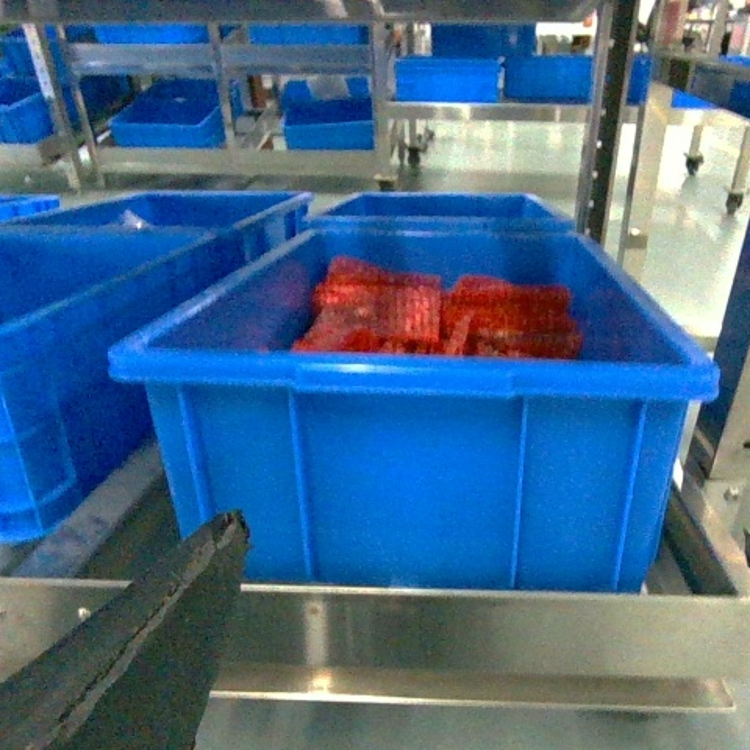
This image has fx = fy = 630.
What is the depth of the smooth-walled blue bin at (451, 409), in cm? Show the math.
Physical size ≈ 31.4 cm
Edge pixels: (151, 405), (685, 413)
Size in the image = √((685 - 151)² + (413 - 405)²) = 534 px
Depth = focal length × physical size / size in the image = 630 × 31.4 / 534 = 37.0 cm
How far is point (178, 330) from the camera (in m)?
0.417
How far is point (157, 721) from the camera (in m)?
0.075
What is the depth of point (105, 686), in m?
0.064
